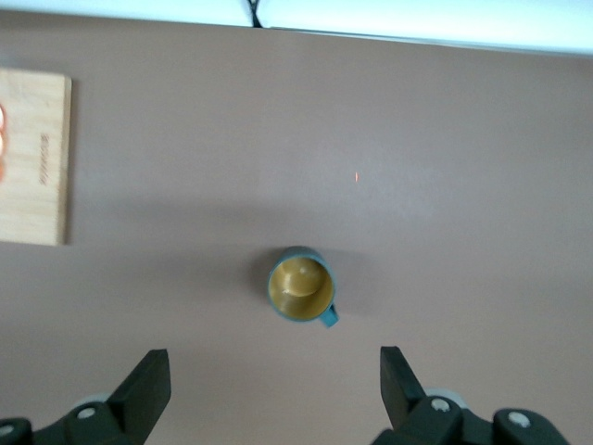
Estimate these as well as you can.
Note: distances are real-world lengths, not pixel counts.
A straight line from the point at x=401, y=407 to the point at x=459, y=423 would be 2.3 centimeters long.
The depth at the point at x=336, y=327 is 52.2 centimeters.
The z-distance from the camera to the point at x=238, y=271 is 52.0 centimeters.
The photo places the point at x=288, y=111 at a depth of 50.4 centimeters.
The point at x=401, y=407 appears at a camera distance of 11.7 centimeters.
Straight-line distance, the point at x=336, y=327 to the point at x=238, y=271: 16.5 centimeters.
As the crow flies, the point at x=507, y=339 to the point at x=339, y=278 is 26.2 centimeters.
